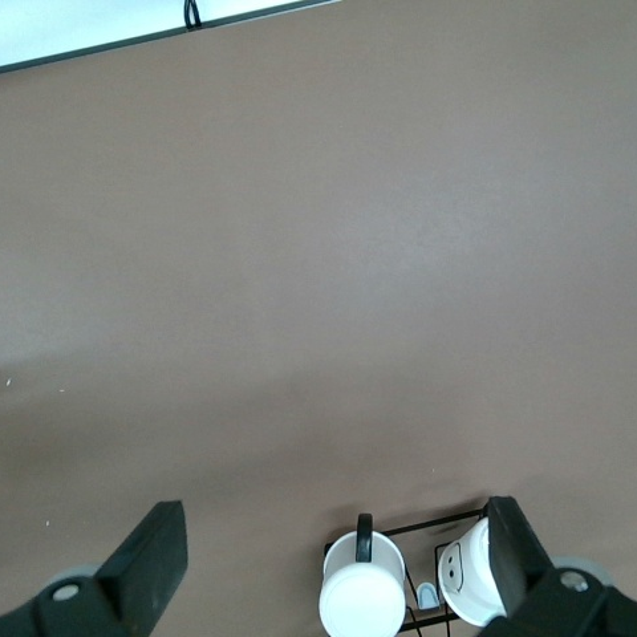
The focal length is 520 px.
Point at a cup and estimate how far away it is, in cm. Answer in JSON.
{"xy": [361, 600], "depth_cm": 51.2}
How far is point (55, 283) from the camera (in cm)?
62.4
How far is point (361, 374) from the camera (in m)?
0.64
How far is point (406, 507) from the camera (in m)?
0.66
